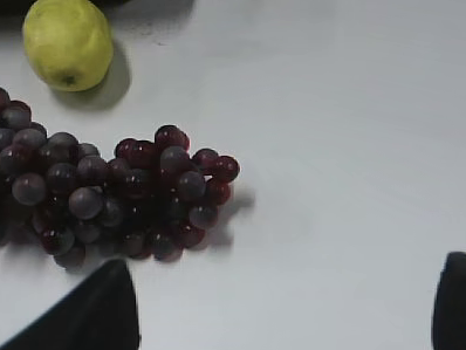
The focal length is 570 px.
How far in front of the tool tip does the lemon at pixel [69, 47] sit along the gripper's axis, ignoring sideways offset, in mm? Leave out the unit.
322
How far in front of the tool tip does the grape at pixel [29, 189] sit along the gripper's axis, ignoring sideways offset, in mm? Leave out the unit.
215
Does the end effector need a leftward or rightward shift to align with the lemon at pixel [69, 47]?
left
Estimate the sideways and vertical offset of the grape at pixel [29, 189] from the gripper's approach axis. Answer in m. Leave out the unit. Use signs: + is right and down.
(-0.149, 0.071)
